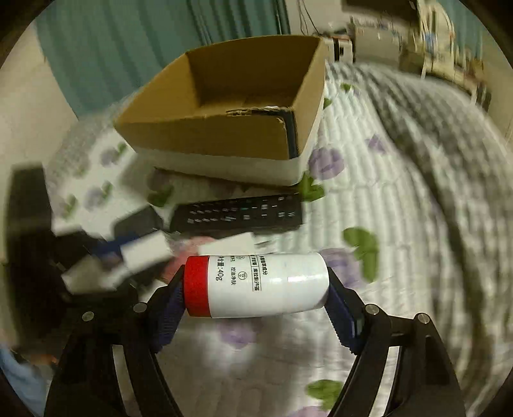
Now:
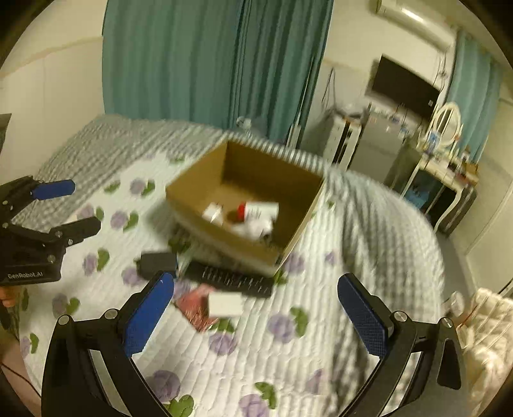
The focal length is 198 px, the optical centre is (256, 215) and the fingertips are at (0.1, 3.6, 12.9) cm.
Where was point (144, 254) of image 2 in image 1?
[118, 223]
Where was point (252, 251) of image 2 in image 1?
[248, 145]
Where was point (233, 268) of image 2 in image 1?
[234, 196]
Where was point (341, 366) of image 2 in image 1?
[447, 316]
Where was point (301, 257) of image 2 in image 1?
[334, 151]
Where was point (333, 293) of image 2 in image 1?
[402, 190]
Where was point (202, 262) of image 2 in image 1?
[190, 205]
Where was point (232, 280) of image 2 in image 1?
[234, 213]
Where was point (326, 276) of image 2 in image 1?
[381, 168]
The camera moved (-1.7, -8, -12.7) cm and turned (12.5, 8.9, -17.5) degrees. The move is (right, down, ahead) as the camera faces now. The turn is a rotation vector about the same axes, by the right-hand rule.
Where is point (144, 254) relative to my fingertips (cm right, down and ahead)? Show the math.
In image 1: (118, 223)
Lens distortion: too large to triangulate
Depth: about 30.4 cm
Right of the camera: about -19.8 cm
Down from the camera: about 7.0 cm
From the fingertips = (right, down, depth) - fingertips = (-19.8, 7.0, 30.4) - (0.1, 3.6, 12.9) = (-19.9, 3.4, 17.5) cm
Would the fingertips close on that exact spot? no
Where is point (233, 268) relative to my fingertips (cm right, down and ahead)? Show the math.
In image 1: (234, 196)
Lens distortion: small
Corrected for the turn = (234, 196) rotated by (-12.5, -8.9, 17.5) degrees = (203, 228)
Disparity in y = 228 - 268 = -40 px
Pixels from centre = 228 - 215 = 13 px
Depth = (focal length * move down - pixels from centre * move ahead) / disparity = (198 * (-8) - 13 * (-12.7)) / (-40) = (-1584 - (-165.1)) / (-40) = -1418.9 / (-40) = 35.5 cm
Right of the camera: about -4.1 cm
Down from the camera: about 9.8 cm
From the fingertips = (right, down, depth) - fingertips = (-4.1, 9.8, 35.5) - (0.1, 3.6, 12.9) = (-4.2, 6.2, 22.6) cm
Would the fingertips close on that exact spot? no
